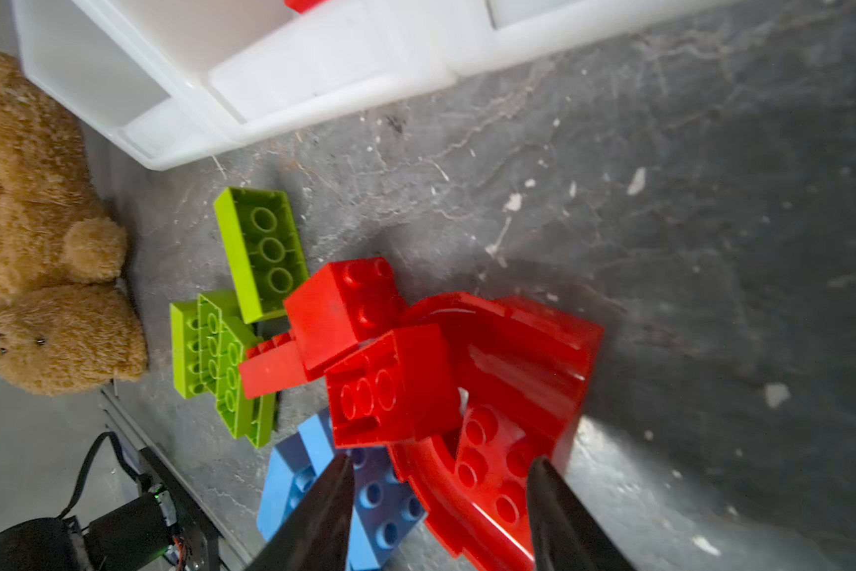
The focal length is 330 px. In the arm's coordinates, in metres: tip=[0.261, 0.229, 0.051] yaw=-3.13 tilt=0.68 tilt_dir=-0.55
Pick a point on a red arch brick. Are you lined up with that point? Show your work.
Red arch brick: at (506, 446)
Where the gripper would land, going straight down: (475, 445)
Error right in the picture ≈ 0.010 m
Error up in the picture ≈ 0.002 m
Picture right, in the arm's axes = (cos(yaw), sin(yaw)) = (cos(-3.13), sin(-3.13)) = (-1.000, -0.012)
Picture up, in the arm's axes = (-sin(yaw), cos(yaw)) = (0.012, -1.000)
Move = error right × picture right + error up × picture up = 0.010 × (-1.000, -0.012) + 0.002 × (0.012, -1.000) = (-0.010, -0.002) m
New position = tip + move = (0.261, 0.229) + (-0.010, -0.002) = (0.251, 0.227) m
Length of the move = √((-0.010)² + (-0.002)²) = 0.010 m
Lined up (within 0.02 m)? 0.010 < 0.02, so yes
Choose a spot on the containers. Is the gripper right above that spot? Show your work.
Containers: at (304, 69)
Where the gripper would land, going straight down: (475, 445)
Error right in the picture ≈ -0.058 m
Error up in the picture ≈ 0.114 m
Picture right, in the arm's axes = (cos(yaw), sin(yaw)) = (cos(-3.13), sin(-3.13)) = (-1.000, -0.012)
Picture up, in the arm's axes = (-sin(yaw), cos(yaw)) = (0.012, -1.000)
Move = error right × picture right + error up × picture up = -0.058 × (-1.000, -0.012) + 0.114 × (0.012, -1.000) = (0.059, -0.113) m
New position = tip + move = (0.261, 0.229) + (0.059, -0.113) = (0.320, 0.116) m
Length of the move = √(0.059² + (-0.113)²) = 0.127 m
Lined up (within 0.02 m)? 0.127 ≥ 0.02, so no
